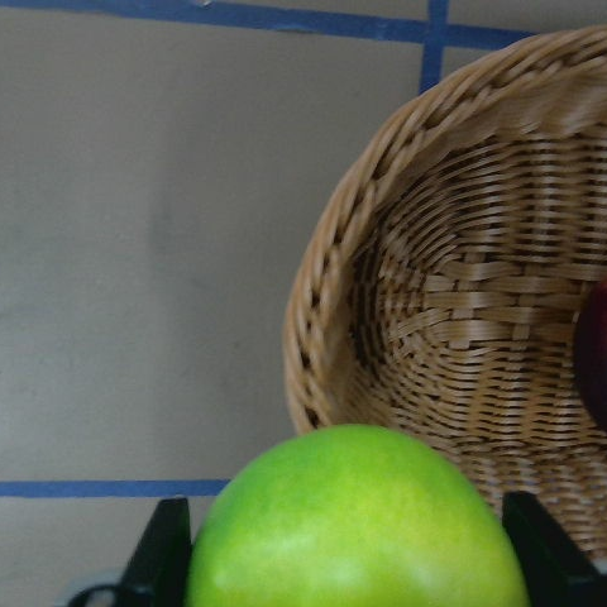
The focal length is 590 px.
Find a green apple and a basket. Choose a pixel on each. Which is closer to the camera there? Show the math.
Green apple: pixel (352, 515), depth ≈ 11.9 cm
Basket: pixel (543, 171), depth ≈ 28.9 cm
Depths: 11.9 < 28.9
Closer to the camera: green apple
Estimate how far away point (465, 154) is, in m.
0.282
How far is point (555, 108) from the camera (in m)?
0.261
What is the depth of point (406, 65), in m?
0.277
